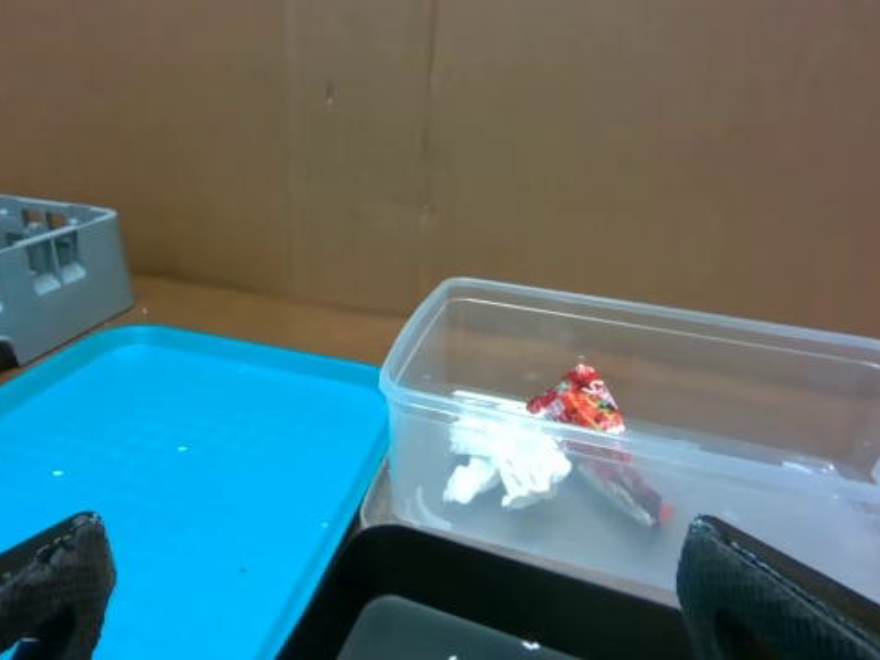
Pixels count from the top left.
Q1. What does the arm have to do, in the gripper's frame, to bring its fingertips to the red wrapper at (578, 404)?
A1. 0.129 m to the right, then 0.153 m down, then 0.289 m forward

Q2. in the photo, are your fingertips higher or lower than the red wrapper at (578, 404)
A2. lower

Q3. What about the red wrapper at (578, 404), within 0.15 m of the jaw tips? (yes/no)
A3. no

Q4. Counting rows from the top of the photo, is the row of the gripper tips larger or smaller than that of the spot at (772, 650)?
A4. smaller

